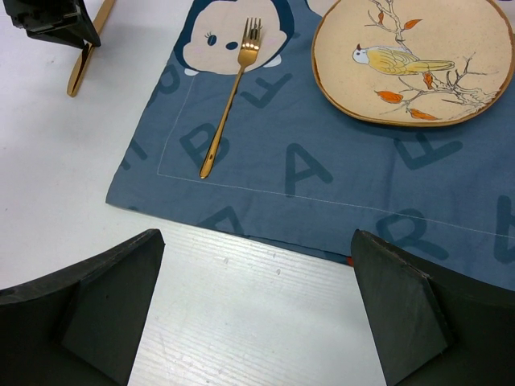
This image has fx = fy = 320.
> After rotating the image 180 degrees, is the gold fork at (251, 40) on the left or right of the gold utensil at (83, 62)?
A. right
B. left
B. left
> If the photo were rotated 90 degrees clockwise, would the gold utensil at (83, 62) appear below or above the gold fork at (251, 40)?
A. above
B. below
A. above
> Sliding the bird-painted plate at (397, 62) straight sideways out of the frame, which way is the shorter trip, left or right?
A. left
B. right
B. right
